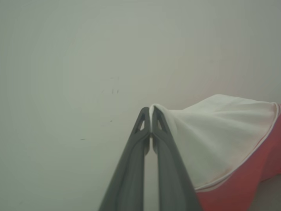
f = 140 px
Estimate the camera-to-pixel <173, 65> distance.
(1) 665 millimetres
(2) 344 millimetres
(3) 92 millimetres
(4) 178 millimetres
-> 2
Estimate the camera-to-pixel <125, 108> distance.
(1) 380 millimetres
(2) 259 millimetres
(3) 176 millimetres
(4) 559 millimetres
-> 1
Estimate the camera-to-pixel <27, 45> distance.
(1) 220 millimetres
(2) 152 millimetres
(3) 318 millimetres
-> 3
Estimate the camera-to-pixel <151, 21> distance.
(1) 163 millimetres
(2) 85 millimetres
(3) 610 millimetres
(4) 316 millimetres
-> 4
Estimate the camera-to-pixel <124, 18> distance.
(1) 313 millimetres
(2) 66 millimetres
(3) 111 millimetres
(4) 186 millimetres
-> 1
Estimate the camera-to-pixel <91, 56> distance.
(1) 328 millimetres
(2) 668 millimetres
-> 1
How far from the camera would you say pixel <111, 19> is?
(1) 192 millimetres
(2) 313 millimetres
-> 2
